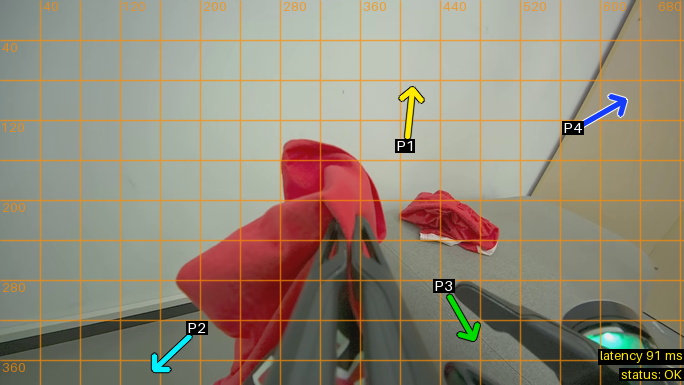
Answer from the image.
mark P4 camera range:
113.2 centimetres
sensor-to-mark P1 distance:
71.5 centimetres
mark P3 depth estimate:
42.0 centimetres
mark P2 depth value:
54.1 centimetres
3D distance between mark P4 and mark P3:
148.3 centimetres
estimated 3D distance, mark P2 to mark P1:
91.7 centimetres
